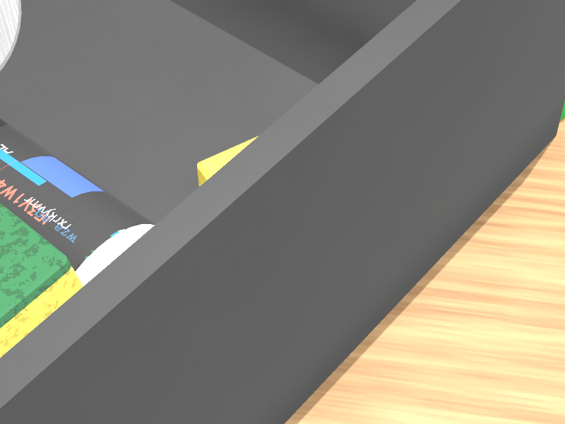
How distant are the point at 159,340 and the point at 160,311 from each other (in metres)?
0.014

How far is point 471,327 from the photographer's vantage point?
1.785 feet

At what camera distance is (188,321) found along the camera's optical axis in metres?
0.389

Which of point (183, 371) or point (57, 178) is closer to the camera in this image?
point (183, 371)

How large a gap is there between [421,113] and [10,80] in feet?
0.929

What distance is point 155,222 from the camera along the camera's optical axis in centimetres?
58.3

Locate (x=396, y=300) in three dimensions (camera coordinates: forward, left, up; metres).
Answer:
(0.550, -0.054, -0.042)

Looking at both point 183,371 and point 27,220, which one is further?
point 27,220

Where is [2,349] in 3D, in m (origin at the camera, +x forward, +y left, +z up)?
(0.423, 0.101, -0.050)

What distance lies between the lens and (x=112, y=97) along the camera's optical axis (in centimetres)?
64.0

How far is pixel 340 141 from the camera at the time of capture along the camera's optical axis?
41.2 cm

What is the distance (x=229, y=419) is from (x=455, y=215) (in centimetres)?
16.2

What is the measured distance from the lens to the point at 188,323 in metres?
0.390

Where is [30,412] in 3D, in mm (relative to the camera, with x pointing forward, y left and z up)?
(338, 73, -58)

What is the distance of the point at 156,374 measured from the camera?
390 mm

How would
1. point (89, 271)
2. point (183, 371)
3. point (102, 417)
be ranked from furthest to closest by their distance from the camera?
1. point (89, 271)
2. point (183, 371)
3. point (102, 417)

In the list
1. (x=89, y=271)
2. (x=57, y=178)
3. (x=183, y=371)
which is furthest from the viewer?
(x=57, y=178)

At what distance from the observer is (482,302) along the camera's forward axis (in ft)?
1.815

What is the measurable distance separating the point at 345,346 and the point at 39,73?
0.250 meters

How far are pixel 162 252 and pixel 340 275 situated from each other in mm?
133

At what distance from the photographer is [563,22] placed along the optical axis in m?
0.538

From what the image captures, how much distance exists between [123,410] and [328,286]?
119 mm

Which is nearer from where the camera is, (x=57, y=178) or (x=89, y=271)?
(x=89, y=271)
